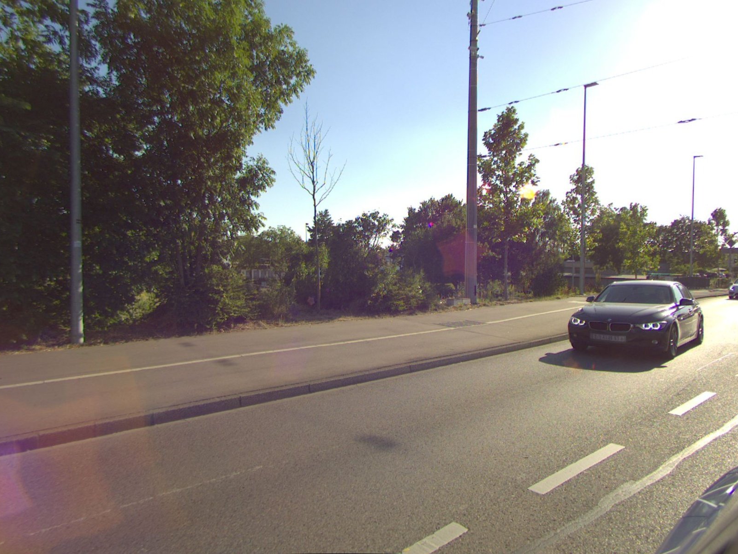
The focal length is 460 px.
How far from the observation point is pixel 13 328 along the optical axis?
761 cm

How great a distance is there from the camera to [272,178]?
10.8m

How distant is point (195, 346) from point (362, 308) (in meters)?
6.42

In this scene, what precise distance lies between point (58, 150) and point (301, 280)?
7775 millimetres

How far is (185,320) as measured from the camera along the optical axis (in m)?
9.71

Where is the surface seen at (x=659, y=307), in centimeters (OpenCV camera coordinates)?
(543, 55, 890)

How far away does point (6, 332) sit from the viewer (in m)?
7.41

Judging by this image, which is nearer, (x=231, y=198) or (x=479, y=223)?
(x=231, y=198)

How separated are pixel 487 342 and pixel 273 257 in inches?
464

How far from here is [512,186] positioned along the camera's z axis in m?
21.3

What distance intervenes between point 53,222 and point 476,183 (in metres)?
14.8

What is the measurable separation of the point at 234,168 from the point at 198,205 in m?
1.27

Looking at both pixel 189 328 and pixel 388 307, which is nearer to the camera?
pixel 189 328

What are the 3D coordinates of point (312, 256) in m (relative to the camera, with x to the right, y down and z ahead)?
(-2.23, -0.76, 17.71)

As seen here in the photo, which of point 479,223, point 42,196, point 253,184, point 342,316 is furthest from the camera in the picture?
point 479,223

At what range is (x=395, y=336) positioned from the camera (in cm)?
977

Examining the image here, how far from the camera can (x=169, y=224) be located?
30.6ft

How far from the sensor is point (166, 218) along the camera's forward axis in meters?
9.26

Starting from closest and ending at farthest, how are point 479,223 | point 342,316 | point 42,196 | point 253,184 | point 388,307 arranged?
point 42,196, point 253,184, point 342,316, point 388,307, point 479,223

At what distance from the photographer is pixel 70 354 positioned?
6995 mm

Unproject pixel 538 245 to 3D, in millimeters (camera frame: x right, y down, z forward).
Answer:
(25373, -4521, 70539)

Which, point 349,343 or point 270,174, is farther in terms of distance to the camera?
point 270,174

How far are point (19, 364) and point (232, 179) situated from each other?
587 cm
